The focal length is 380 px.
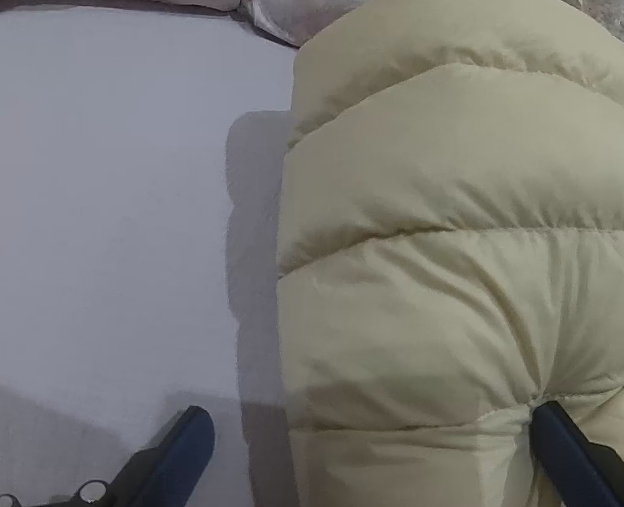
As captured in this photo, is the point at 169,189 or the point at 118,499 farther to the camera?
the point at 169,189

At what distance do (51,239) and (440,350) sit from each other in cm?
11.1

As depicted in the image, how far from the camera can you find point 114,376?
90 millimetres

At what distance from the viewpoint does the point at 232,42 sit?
196 mm

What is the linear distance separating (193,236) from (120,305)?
0.034 metres

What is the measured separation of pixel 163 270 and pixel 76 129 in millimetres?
72

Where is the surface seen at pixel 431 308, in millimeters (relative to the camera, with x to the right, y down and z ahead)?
(25, 11, 77)

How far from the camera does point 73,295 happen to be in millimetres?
92

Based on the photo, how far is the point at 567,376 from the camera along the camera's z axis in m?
0.082

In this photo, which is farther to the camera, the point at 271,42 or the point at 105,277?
the point at 271,42

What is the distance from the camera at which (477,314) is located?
0.249ft

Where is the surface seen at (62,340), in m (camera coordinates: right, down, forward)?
(-0.068, 0.020, 0.086)

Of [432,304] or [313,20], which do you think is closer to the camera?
[432,304]

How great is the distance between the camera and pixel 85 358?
8.7cm

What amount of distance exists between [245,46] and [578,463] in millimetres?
240

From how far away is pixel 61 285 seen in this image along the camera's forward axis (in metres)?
0.092

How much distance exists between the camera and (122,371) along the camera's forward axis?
3.60 inches
